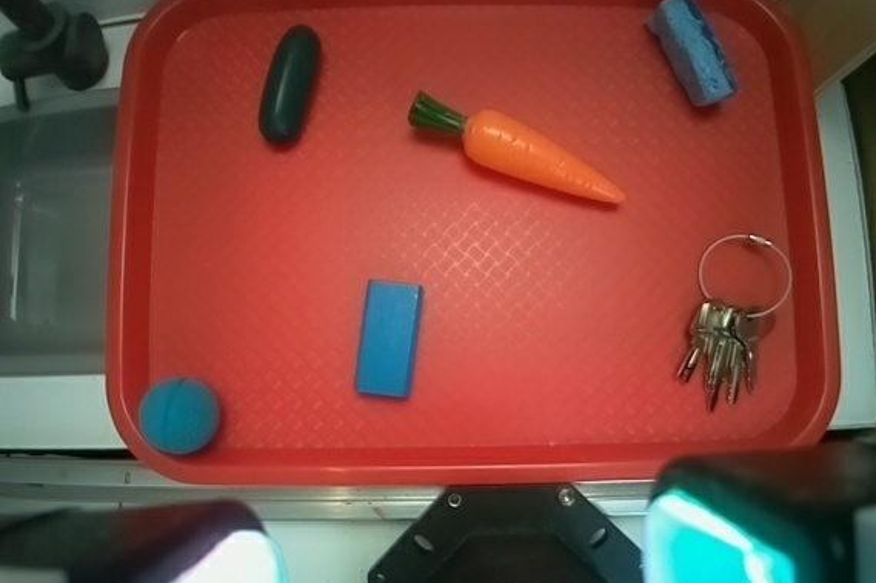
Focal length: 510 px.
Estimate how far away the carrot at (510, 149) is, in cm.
28.1
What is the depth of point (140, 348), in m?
0.28
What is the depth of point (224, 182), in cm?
28.8
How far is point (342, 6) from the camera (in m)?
0.29
